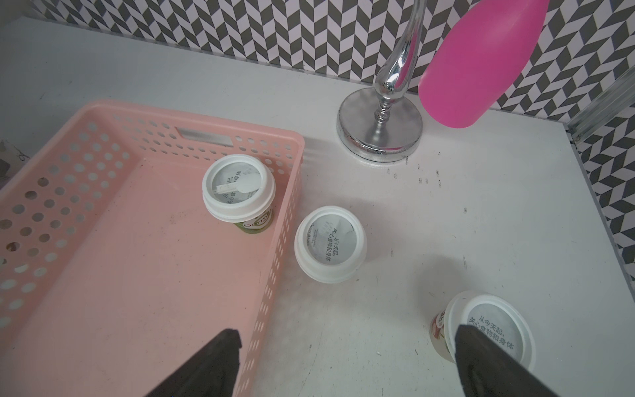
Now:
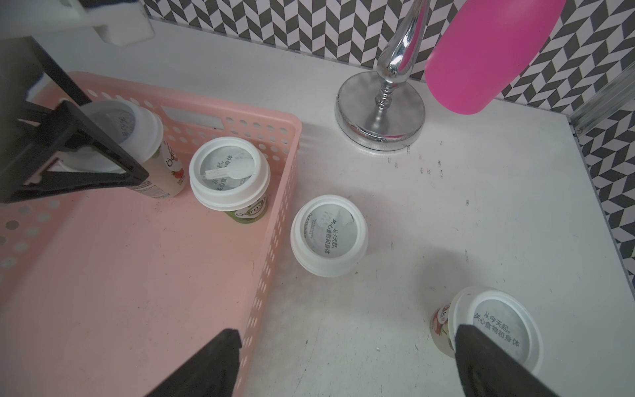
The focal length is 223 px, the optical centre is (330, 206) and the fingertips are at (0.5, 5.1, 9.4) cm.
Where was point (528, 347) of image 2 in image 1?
[521, 350]
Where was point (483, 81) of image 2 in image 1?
[472, 99]
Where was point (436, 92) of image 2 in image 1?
[429, 108]
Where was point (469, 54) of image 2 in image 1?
[458, 74]
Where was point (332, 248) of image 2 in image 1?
[333, 256]
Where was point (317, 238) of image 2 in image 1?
[318, 246]
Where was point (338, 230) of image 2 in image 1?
[338, 239]
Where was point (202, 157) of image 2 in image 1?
[213, 174]
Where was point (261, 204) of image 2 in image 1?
[267, 215]
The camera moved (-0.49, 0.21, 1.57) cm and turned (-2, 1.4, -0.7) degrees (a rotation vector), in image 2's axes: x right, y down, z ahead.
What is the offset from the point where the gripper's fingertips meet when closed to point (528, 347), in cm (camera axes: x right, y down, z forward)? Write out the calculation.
In image 1: (521, 350)
Lens distortion: small
Corrected for the turn = (521, 350) rotated by (2, -1.4, 0.7) degrees = (506, 339)
Disparity in x = 506 - 528 = -22 px
Pixels from centre = 506 - 330 = 176 px
Depth = (focal length · move right - pixels from centre · move ahead) / disparity = (223 · (-0.49) - 176 · 1.57) / (-22) = (-109.27 - 276.32) / (-22) = -385.59 / (-22) = 17.5 cm
Right of the camera ≈ 15.6 cm
Down from the camera ≈ 10.4 cm
Offset = (right, down, depth) - fingertips = (15.6, 10.4, 17.5) - (0.5, 5.1, 9.4) = (15.1, 5.3, 8.1) cm
Between the fingers? no
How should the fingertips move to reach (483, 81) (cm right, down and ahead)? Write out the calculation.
In image 1: (472, 99)
Lens distortion: small
Corrected for the turn = (472, 99) rotated by (2, -1.4, 0.7) degrees = (468, 93)
Disparity in x = 468 - 483 = -15 px
Pixels from centre = 468 - 330 = 138 px
Depth = (focal length · move right - pixels from centre · move ahead) / disparity = (223 · (-0.49) - 138 · 1.57) / (-15) = (-109.27 - 216.66) / (-15) = -325.93 / (-15) = 21.7 cm
Right of the camera ≈ 14.8 cm
Down from the camera ≈ -11.5 cm
Offset = (right, down, depth) - fingertips = (14.8, -11.5, 21.7) - (0.5, 5.1, 9.4) = (14.3, -16.6, 12.3) cm
Between the fingers? no
